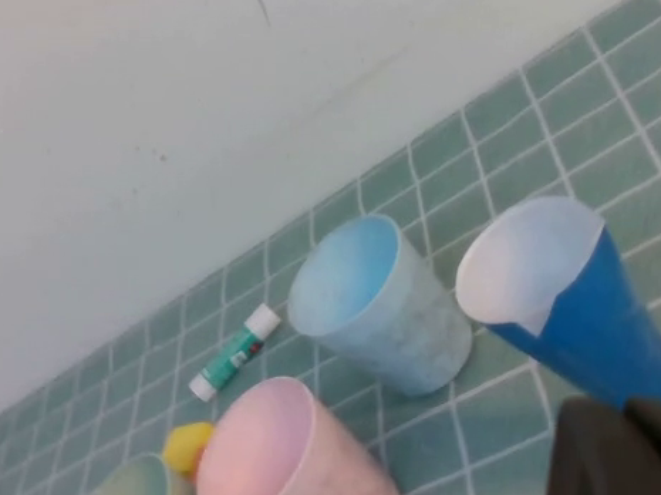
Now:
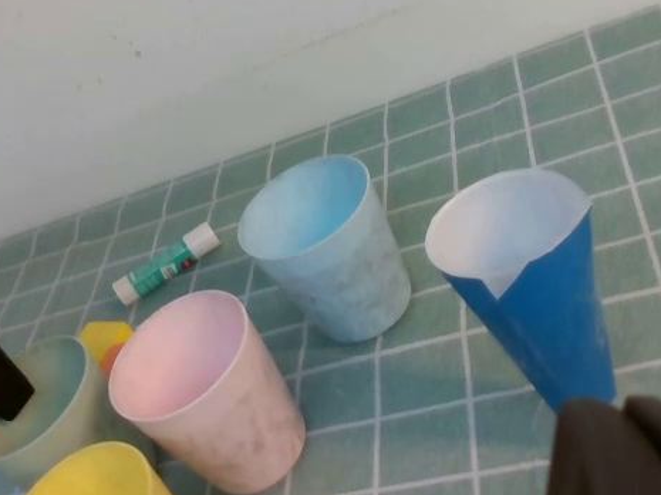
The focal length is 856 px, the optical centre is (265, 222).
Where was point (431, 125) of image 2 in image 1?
[455, 156]
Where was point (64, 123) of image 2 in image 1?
[110, 239]
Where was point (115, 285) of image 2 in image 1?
[192, 384]
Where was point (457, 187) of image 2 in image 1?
[493, 213]
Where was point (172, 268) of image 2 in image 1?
[241, 355]
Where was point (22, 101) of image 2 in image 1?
[66, 229]
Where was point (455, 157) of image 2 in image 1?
[485, 183]
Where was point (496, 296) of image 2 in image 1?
[536, 334]
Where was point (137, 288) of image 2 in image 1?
[212, 382]
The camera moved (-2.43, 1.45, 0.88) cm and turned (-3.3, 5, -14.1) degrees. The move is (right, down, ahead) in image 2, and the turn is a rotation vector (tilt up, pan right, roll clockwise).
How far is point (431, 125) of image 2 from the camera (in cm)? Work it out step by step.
In image 1: (455, 156)
Lens distortion: small
Corrected for the turn = (455, 156) rotated by (3.3, -5, 14.1) degrees = (395, 147)
Parallax in x = 395 - 431 = -36 px
Pixels from centre = 395 - 265 = 130 px
Depth = (focal length * move right - pixels from centre * move ahead) / parallax = (856 * (-2.43) - 130 * 0.88) / (-36) = (-2080.08 - 114.4) / (-36) = -2194.48 / (-36) = 61.0 cm
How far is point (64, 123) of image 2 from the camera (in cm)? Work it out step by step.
In image 1: (110, 239)
Lens distortion: small
Corrected for the turn = (110, 239) rotated by (3.3, -5, 14.1) degrees = (38, 142)
Parallax in x = 38 - 64 = -26 px
Pixels from centre = 38 - 265 = -227 px
Depth = (focal length * move right - pixels from centre * move ahead) / parallax = (856 * (-2.43) - (-227) * 0.88) / (-26) = (-2080.08 - (-199.76)) / (-26) = -1880.32 / (-26) = 72.3 cm
